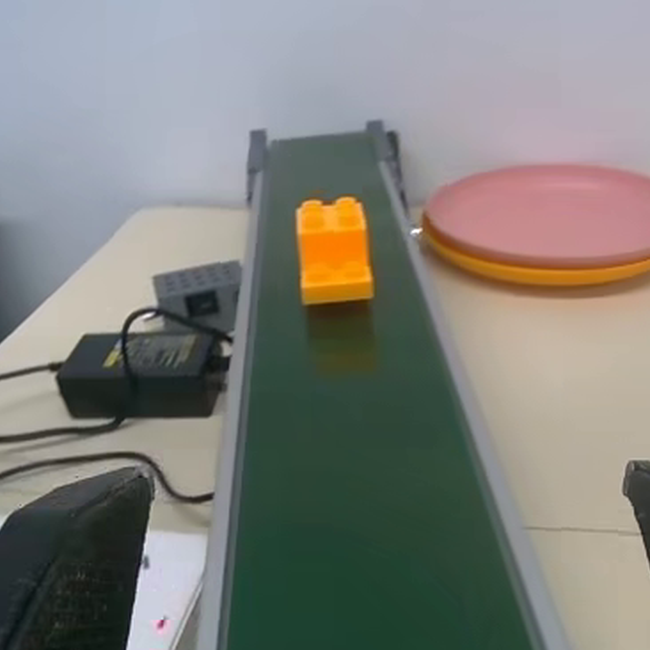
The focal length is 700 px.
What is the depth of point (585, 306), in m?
0.48
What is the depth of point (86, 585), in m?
0.08
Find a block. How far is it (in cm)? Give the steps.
Location: (334, 251)
Endpoints: (296, 255), (371, 247)
Span in pixels = √((371 − 296)² + (255 − 247)²) = 75 px
Physical span ≈ 3.7 cm
Depth = focal length × physical span ÷ span in pixels = 700 × 3.7 ÷ 75 = 34.5 cm
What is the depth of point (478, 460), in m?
0.25
